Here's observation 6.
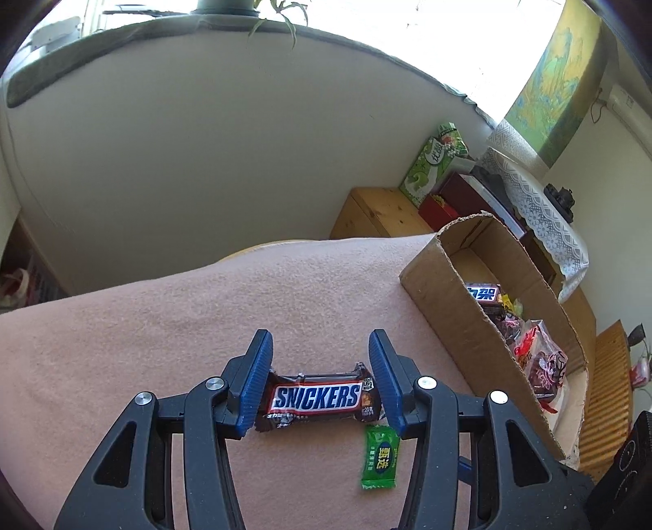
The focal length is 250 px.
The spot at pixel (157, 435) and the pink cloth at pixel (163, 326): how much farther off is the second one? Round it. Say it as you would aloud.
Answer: three inches
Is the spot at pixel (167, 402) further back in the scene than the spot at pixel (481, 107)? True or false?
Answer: false
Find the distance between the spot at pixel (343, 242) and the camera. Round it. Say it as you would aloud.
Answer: nine inches
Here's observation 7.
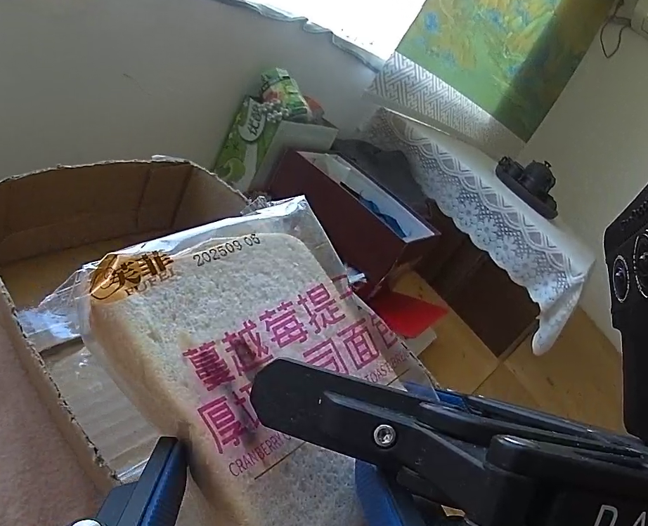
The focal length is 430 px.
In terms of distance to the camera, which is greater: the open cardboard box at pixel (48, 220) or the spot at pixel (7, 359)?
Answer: the open cardboard box at pixel (48, 220)
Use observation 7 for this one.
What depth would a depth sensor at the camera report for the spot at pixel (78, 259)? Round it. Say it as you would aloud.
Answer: ten inches
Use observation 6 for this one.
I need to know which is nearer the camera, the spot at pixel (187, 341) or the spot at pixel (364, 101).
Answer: the spot at pixel (187, 341)
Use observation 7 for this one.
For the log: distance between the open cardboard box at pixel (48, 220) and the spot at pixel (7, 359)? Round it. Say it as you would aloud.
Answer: four inches
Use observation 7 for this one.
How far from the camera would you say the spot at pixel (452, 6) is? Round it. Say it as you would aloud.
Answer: thirty-eight inches
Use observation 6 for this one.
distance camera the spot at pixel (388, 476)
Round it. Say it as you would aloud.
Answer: five inches
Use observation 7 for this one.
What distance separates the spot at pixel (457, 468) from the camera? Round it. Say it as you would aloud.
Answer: three inches
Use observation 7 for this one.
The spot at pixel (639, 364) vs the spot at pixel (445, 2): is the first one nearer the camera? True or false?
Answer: true
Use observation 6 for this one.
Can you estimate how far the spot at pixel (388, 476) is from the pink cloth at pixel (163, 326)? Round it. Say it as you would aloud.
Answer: seven inches
